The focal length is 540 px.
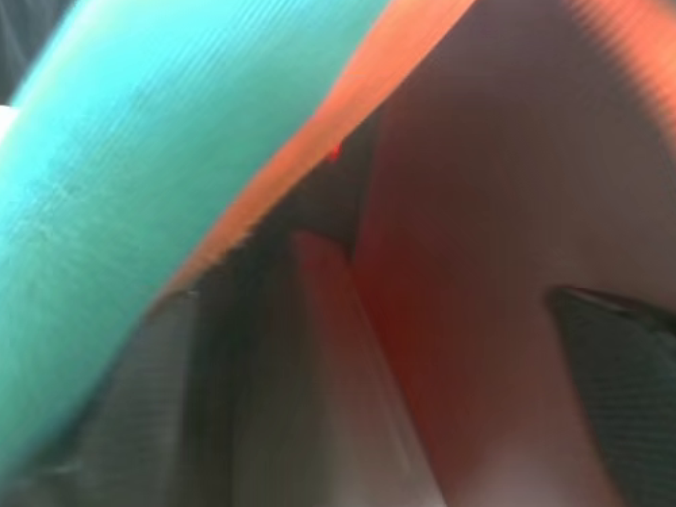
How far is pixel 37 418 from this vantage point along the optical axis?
0.203ft

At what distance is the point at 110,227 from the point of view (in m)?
0.063

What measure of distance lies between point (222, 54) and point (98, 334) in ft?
0.122

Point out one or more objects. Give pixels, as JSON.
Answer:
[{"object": "white box", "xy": [326, 456]}]

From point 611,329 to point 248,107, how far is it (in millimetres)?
63

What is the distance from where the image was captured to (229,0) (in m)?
0.062

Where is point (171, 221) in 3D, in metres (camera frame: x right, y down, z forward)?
(-0.021, -0.004, 0.067)

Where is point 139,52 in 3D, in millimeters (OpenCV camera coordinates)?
(-23, -23, 61)

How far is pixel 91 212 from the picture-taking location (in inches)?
2.46

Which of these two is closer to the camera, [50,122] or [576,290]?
[50,122]

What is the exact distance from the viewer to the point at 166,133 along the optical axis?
6.4 centimetres

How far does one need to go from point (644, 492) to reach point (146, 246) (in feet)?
0.241

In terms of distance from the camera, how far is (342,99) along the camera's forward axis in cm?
7.3

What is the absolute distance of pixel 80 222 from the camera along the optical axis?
0.062 meters

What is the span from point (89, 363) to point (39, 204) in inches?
0.79

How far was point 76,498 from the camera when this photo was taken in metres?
0.053

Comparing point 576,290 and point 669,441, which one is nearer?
point 669,441
